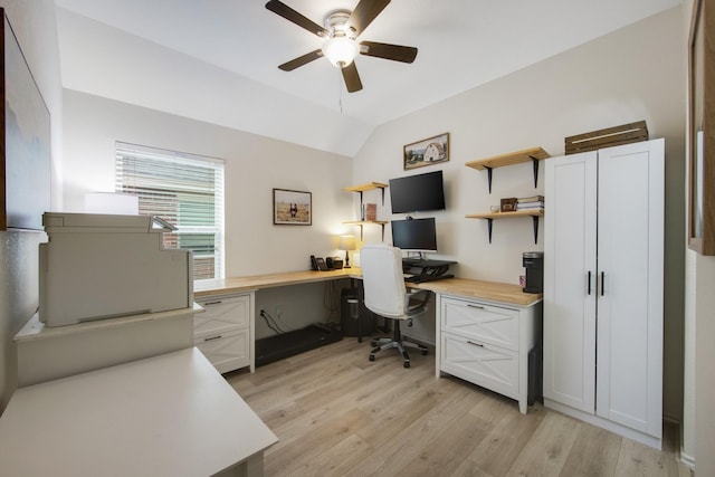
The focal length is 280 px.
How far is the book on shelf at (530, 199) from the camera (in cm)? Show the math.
Endpoints: (517, 199), (544, 198)
Real size: about 22.1 cm
Size in the image = sqrt((544 - 517)^2 + (199 - 198)^2) = 27 px
Distance = focal length * real size / size in the image = 280 * 22.1 / 27 = 229.2 cm
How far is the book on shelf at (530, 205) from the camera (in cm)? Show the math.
Endpoints: (516, 205), (544, 204)
Real size: about 23.1 cm
Size in the image = sqrt((544 - 516)^2 + (205 - 204)^2) = 28 px
Distance = focal length * real size / size in the image = 280 * 23.1 / 28 = 231.0 cm
